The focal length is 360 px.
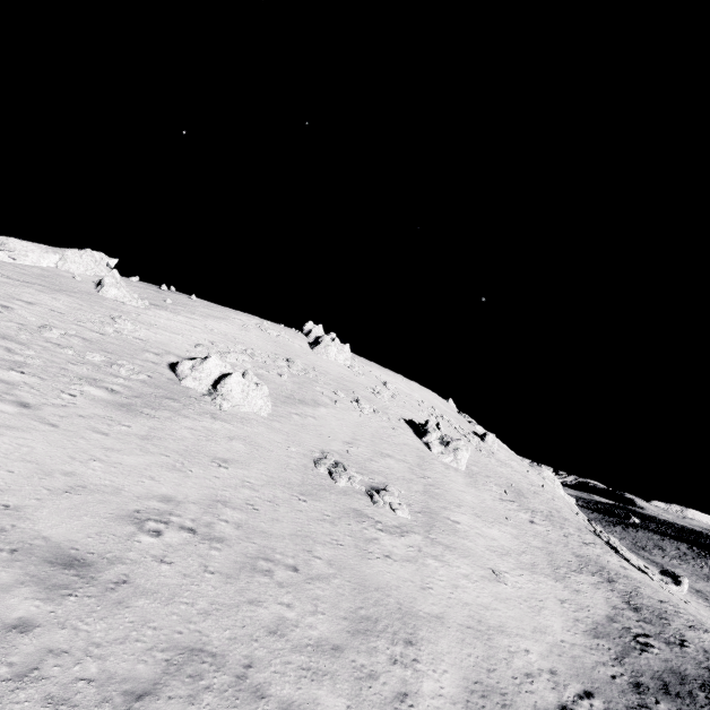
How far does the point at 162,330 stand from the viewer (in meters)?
34.0

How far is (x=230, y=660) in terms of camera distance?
30.6 ft

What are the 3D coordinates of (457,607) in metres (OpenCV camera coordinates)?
(4.64, 11.51, 16.39)

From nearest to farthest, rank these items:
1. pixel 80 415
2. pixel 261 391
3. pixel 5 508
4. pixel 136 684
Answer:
pixel 136 684 < pixel 5 508 < pixel 80 415 < pixel 261 391

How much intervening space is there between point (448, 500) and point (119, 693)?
82.0 ft

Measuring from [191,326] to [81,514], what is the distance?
29.9 m

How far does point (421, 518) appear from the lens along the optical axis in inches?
924

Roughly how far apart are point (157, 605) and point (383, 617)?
26.4 ft

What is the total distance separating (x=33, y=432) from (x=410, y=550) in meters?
18.1

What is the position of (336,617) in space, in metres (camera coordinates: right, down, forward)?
(-0.65, 9.11, 12.45)

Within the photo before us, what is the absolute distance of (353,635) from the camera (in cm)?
1204

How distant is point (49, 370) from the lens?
63.2 feet

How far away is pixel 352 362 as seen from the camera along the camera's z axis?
190ft

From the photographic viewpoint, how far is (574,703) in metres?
13.7

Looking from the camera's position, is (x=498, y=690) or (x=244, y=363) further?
(x=244, y=363)

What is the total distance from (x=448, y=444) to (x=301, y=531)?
2675 cm

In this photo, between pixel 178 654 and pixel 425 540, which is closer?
pixel 178 654

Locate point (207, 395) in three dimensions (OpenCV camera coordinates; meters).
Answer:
(-10.23, 2.84, 24.98)

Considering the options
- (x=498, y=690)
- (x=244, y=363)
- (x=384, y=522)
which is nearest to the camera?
(x=498, y=690)

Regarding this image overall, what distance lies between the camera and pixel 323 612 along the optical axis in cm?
1242

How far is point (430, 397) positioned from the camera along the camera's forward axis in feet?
240

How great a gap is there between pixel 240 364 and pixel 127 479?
2101cm

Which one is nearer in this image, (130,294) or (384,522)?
(384,522)
